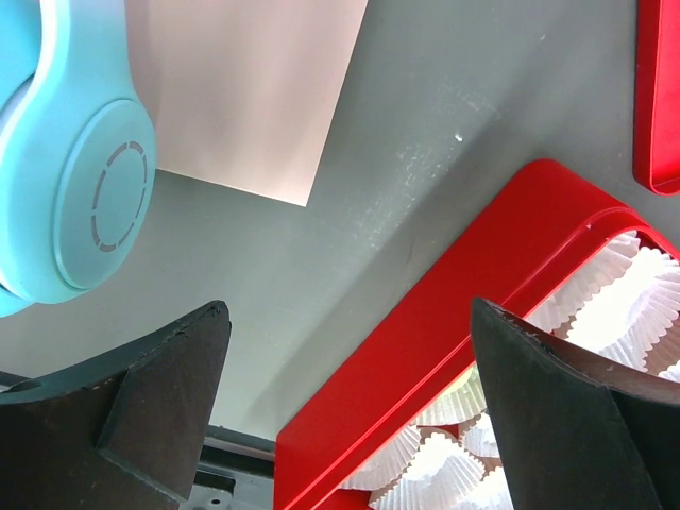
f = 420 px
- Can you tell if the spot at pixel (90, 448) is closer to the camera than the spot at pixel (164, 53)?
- yes
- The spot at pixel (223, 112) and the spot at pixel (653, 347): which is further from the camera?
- the spot at pixel (653, 347)
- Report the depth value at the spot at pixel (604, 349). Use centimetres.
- 22.0 centimetres
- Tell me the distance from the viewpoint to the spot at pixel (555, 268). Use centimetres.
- 14.6 centimetres
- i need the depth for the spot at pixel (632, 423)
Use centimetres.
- 6.2 centimetres
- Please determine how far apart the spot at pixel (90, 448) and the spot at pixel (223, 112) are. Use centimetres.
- 12.1 centimetres
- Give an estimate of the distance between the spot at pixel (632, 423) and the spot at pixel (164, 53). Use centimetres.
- 16.6 centimetres
